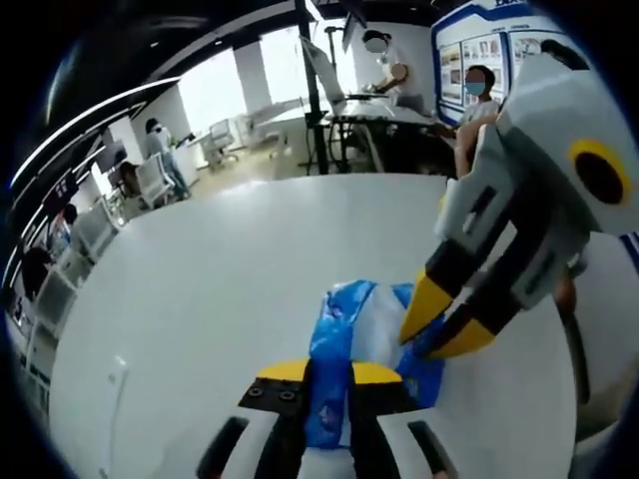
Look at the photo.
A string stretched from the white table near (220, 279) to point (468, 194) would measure 281 millimeters.
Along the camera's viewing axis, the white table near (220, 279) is 254 millimeters out.
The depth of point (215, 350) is 184 millimeters.
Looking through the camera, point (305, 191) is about 384 millimeters away.
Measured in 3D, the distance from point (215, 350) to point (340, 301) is 152 millimeters.
